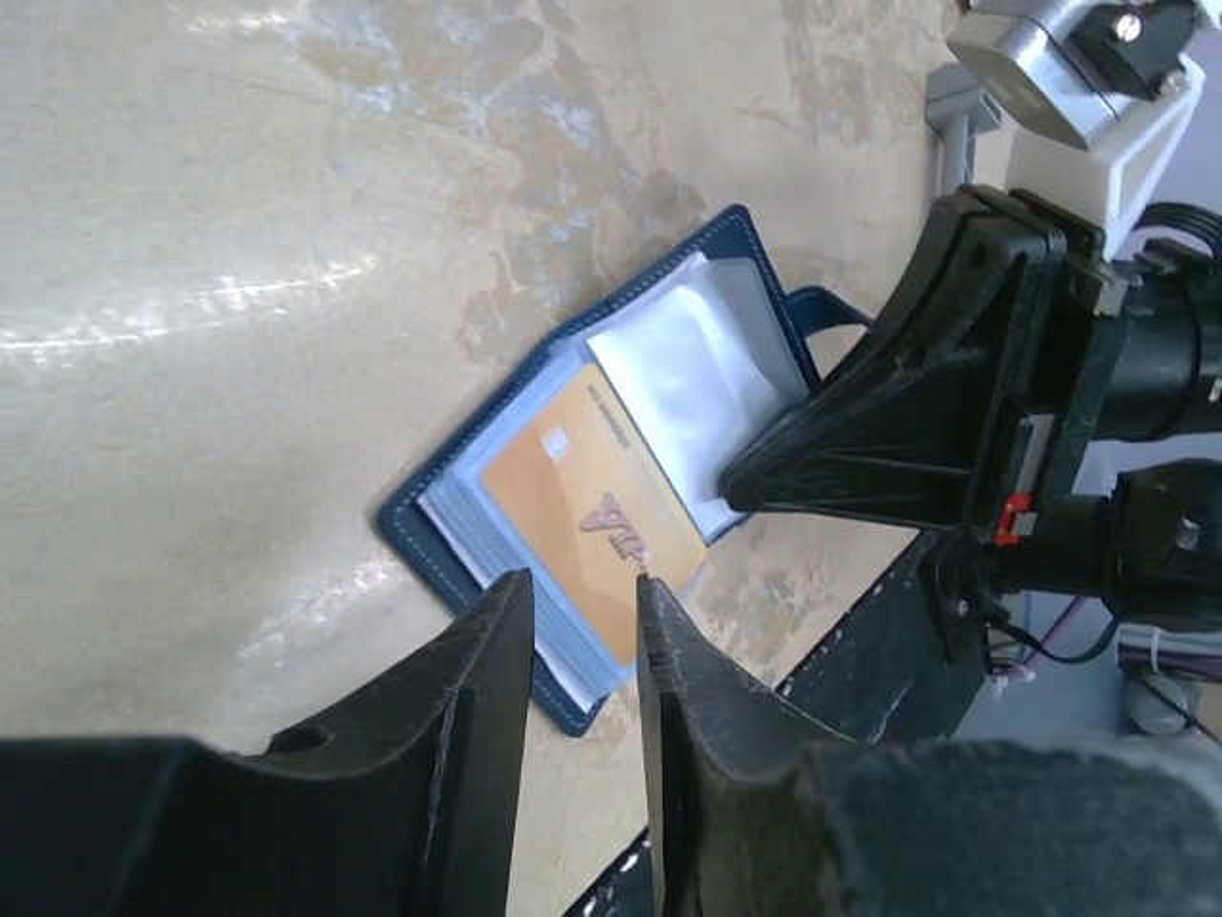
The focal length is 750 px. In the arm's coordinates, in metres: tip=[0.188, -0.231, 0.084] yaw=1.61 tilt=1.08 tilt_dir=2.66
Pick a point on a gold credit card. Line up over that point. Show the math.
Gold credit card: pixel (579, 486)
Spot straight below the gripper: (413, 561)
Error right in the image ~ 0.052 m
Error up in the image ~ 0.020 m
Image right, in the arm's axes = (cos(yaw), sin(yaw)) = (cos(1.61), sin(1.61)) = (-0.039, 0.999)
Image up, in the arm's axes = (-sin(yaw), cos(yaw)) = (-0.999, -0.039)
Move = error right * image right + error up * image up = 0.052 * (-0.039, 0.999) + 0.020 * (-0.999, -0.039) = (-0.022, 0.051) m
Target = tip + move = (0.188, -0.231) + (-0.022, 0.051) = (0.166, -0.180) m
Distance to move = sqrt((-0.022)**2 + 0.051**2) = 0.056 m
Lined up to begin with (within 0.02 m)? 0.056 >= 0.02, so no
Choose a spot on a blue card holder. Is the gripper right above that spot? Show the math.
Blue card holder: pixel (812, 310)
Spot straight below the gripper: (413, 561)
Error right in the image ~ 0.187 m
Error up in the image ~ 0.098 m
Image right, in the arm's axes = (cos(yaw), sin(yaw)) = (cos(1.61), sin(1.61)) = (-0.039, 0.999)
Image up, in the arm's axes = (-sin(yaw), cos(yaw)) = (-0.999, -0.039)
Move = error right * image right + error up * image up = 0.187 * (-0.039, 0.999) + 0.098 * (-0.999, -0.039) = (-0.105, 0.183) m
Target = tip + move = (0.188, -0.231) + (-0.105, 0.183) = (0.083, -0.048) m
Distance to move = sqrt((-0.105)**2 + 0.183**2) = 0.211 m
Lined up (within 0.02 m)? 0.211 >= 0.02, so no
